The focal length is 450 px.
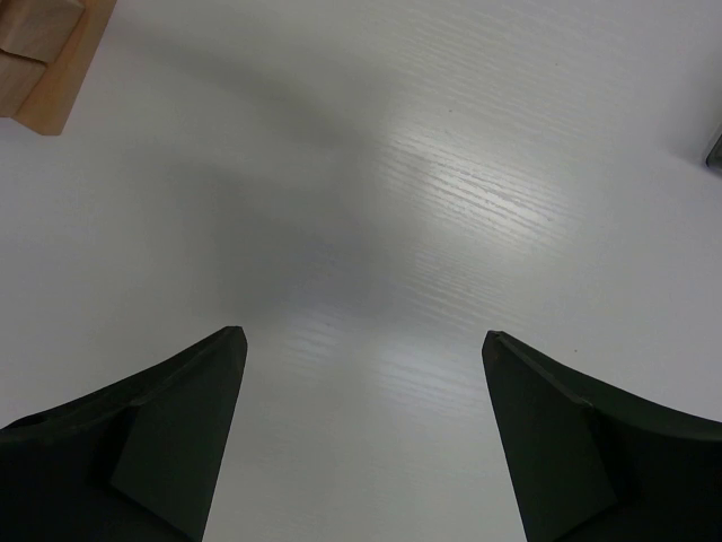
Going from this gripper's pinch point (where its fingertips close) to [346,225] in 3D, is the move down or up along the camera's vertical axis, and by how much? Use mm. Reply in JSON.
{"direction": "up", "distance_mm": 49}

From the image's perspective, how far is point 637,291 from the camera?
0.25 metres

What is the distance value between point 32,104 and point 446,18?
0.646ft

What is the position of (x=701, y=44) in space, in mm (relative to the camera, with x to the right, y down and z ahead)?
(161, -112, 213)

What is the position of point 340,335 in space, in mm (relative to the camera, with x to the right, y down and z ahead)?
(-17, 34, 253)

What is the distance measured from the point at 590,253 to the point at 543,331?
51 mm

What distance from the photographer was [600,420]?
76 mm

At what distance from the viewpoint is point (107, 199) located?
22.9cm

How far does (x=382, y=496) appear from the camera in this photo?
0.29 meters

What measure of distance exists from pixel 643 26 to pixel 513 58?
2.49 inches

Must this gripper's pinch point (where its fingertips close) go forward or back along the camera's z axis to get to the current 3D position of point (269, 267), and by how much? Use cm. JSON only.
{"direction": "forward", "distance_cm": 9.2}

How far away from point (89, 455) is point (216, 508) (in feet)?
0.85

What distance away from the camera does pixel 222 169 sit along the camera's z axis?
8.89 inches

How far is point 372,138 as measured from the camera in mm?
223

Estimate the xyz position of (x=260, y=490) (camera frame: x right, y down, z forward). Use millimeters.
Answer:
(-70, 137, 283)

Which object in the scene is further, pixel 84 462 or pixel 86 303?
pixel 86 303

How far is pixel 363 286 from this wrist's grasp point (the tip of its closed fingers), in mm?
98

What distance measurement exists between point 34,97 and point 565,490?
0.845 feet

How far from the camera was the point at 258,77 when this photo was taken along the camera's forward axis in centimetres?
21.4

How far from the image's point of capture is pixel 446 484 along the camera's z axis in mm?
285

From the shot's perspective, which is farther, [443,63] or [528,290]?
[528,290]

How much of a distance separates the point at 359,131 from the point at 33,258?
0.19 meters

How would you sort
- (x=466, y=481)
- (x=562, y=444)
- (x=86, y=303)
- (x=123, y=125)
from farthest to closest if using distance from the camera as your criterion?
1. (x=466, y=481)
2. (x=86, y=303)
3. (x=123, y=125)
4. (x=562, y=444)

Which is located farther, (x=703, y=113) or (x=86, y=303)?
(x=86, y=303)

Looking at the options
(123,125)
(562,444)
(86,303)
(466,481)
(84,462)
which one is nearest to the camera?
(84,462)

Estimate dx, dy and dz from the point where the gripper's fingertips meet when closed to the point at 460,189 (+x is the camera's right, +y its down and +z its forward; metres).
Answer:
(0.050, -0.067, 0.082)

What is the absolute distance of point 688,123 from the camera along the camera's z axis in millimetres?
223
